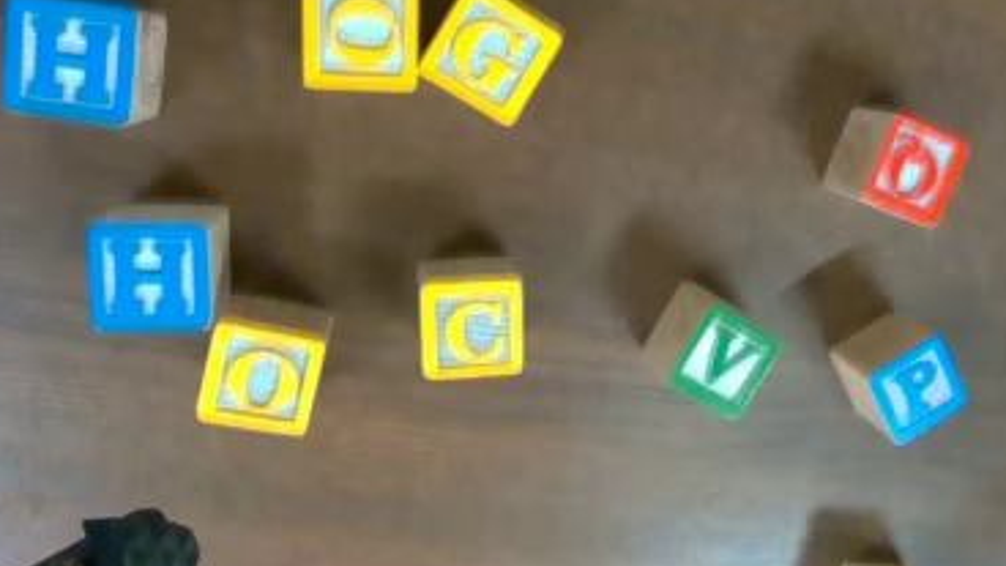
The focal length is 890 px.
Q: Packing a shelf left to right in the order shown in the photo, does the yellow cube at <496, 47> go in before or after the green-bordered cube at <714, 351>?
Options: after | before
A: before
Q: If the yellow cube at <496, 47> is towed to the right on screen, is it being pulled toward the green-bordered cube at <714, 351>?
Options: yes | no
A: yes
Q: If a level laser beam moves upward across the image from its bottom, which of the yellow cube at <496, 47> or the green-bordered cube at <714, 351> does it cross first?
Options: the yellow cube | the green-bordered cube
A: the green-bordered cube
